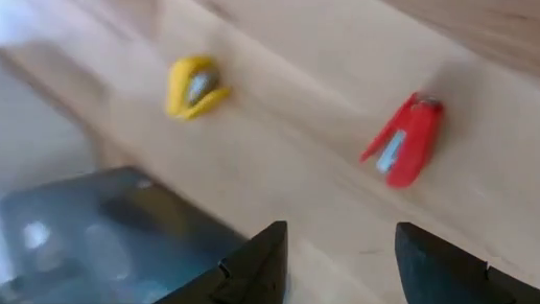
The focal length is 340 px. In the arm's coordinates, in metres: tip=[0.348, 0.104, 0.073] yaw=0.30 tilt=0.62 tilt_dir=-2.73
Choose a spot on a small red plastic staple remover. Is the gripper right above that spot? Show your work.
Small red plastic staple remover: at (408, 131)
Where the gripper would land: (409, 187)
Error right in the picture ≈ -0.003 m
Error up in the picture ≈ 0.024 m
Picture right, in the arm's axes = (cos(yaw), sin(yaw)) = (cos(0.30), sin(0.30)) = (0.955, 0.296)
Picture up, in the arm's axes = (-sin(yaw), cos(yaw)) = (-0.296, 0.955)
Move = error right · picture right + error up · picture up = -0.003 · (0.955, 0.296) + 0.024 · (-0.296, 0.955) = (-0.010, 0.022) m
Goal = tip + move = (0.348, 0.104) + (-0.010, 0.022) = (0.338, 0.126) m
Distance to move = √((-0.010)² + 0.022²) = 0.024 m
Lined up (within 0.02 m)? 0.024 ≥ 0.02, so no
